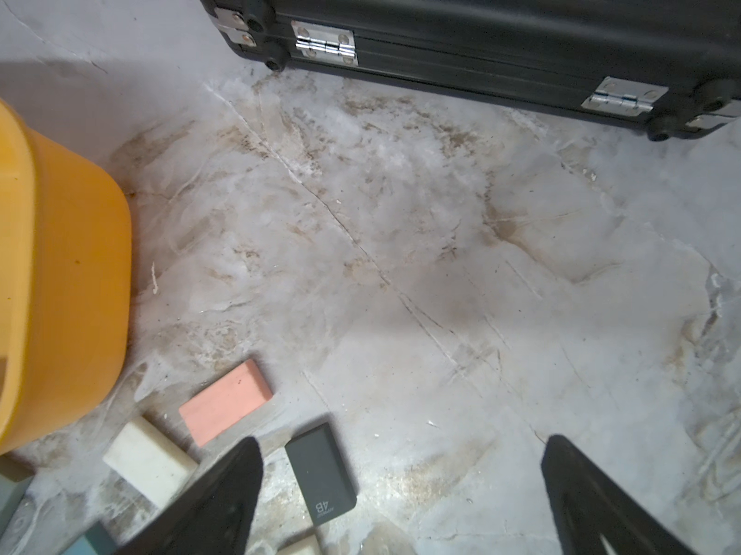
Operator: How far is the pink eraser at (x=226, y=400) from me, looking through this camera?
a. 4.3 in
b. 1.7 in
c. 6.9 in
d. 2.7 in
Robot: c
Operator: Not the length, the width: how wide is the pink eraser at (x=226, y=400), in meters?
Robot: 0.024 m
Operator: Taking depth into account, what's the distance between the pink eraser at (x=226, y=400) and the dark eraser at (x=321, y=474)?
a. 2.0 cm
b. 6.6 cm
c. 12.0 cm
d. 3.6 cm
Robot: b
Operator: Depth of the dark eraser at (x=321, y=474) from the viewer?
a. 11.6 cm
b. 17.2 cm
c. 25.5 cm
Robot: b
